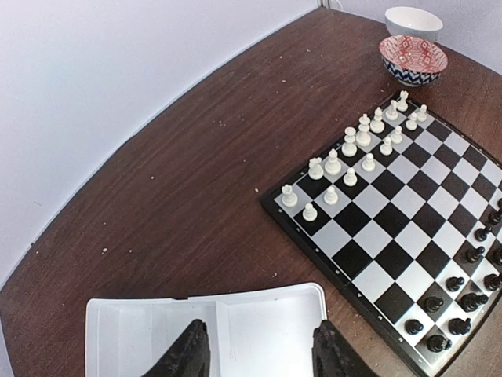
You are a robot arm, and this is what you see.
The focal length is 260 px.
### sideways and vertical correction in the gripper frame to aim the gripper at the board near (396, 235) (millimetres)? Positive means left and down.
[-145, 56]

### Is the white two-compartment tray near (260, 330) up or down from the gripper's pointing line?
down

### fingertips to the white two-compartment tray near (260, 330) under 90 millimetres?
no

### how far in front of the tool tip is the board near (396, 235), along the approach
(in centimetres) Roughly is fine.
15

